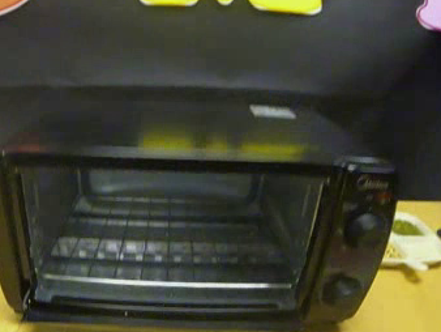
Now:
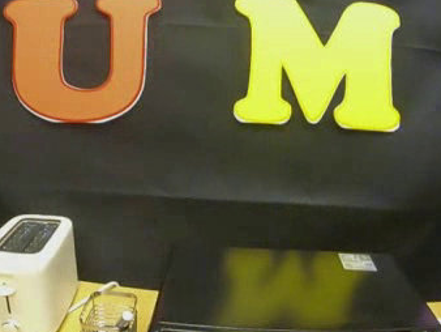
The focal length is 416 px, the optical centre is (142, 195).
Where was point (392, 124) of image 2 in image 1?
[312, 6]
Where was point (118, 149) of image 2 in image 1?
[18, 43]
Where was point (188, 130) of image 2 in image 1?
[92, 18]
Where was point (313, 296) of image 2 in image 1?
[210, 129]
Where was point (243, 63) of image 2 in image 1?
out of view
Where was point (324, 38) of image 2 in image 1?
out of view
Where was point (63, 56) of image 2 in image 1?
out of view
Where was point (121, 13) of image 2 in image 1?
out of view
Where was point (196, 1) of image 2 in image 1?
out of view
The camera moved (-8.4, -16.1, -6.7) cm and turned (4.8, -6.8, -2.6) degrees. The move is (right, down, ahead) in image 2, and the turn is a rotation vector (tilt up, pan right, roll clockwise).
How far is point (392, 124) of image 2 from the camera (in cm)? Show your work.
In image 1: (312, 6)
Lens distortion: too large to triangulate
Depth by eye ≈ 71.0 cm
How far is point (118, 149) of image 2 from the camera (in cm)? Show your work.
In image 1: (18, 43)
Lens distortion: too large to triangulate
Depth by eye ≈ 79.0 cm
